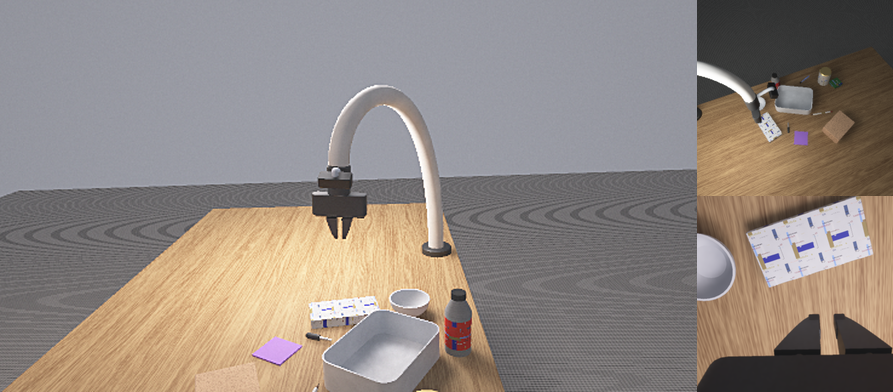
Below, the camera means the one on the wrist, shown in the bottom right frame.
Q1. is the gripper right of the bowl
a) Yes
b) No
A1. a

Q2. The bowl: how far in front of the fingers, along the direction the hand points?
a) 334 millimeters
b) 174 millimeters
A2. b

